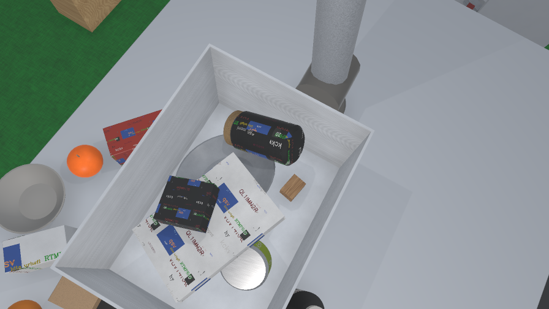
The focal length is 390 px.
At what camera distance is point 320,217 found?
2.142 ft

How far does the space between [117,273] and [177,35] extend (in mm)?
521

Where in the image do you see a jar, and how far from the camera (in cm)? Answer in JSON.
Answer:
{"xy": [265, 137], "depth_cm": 63.2}

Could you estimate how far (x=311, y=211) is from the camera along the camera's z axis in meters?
0.78

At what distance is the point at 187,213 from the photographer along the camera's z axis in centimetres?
58.9

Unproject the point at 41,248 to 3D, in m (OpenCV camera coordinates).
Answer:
(-0.401, 0.162, 0.670)

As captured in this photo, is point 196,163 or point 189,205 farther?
point 196,163

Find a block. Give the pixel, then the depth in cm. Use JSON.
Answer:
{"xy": [292, 187], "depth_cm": 76.8}

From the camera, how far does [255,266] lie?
2.087 ft

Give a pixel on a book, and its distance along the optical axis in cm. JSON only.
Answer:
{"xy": [223, 235], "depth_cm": 60.2}

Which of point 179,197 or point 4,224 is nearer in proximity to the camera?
point 179,197

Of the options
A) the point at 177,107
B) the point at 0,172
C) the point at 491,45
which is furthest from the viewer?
the point at 0,172

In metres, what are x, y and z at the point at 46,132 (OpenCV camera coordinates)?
(-0.963, -0.095, 1.648)

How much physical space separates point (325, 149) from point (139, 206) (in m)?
0.36

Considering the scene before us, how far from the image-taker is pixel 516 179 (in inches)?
32.93

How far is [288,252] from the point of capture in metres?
0.76

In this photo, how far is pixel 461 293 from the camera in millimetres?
758

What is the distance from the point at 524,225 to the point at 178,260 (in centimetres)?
69.9

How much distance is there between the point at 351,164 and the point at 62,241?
51.4 cm

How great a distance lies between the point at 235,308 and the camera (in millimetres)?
719

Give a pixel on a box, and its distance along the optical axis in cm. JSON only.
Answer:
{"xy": [35, 249], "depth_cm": 66.9}
